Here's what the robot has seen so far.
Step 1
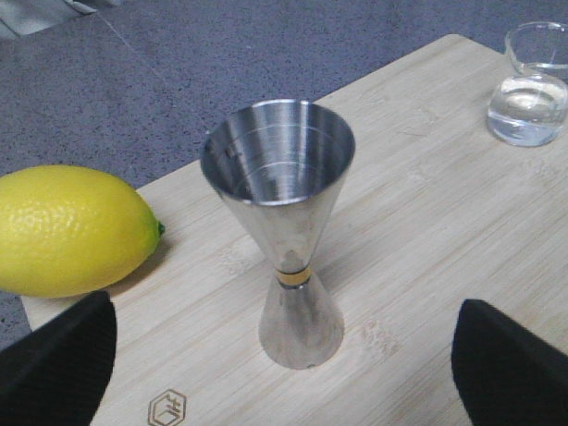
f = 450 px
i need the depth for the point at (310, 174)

6.1 inches

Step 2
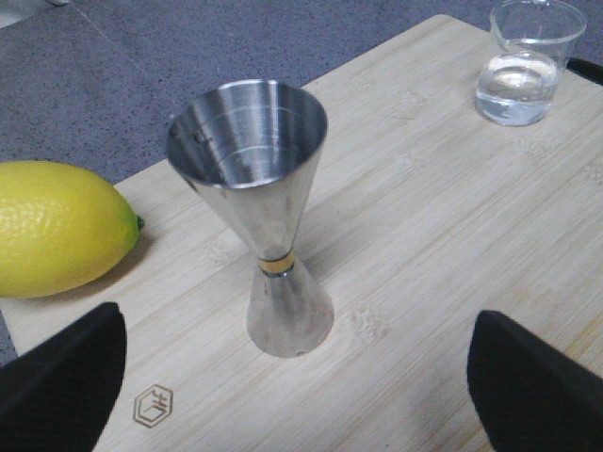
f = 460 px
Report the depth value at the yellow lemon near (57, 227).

8.0 inches

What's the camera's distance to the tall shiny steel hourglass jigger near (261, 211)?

5.2 inches

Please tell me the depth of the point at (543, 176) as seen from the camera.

10.4 inches

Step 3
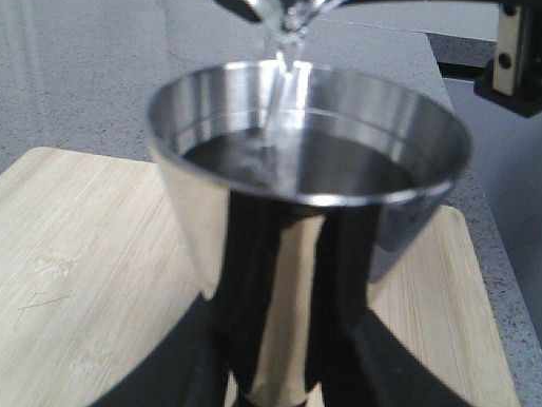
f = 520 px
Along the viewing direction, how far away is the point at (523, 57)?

5.2 inches

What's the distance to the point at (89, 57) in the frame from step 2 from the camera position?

17.0 inches

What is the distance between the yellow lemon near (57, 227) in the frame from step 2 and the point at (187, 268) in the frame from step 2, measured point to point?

2.6 inches

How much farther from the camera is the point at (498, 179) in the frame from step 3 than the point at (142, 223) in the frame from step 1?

23.5 inches

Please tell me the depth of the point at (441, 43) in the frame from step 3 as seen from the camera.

28.1 inches

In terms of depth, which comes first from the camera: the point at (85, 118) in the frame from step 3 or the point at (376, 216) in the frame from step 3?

The point at (376, 216) in the frame from step 3

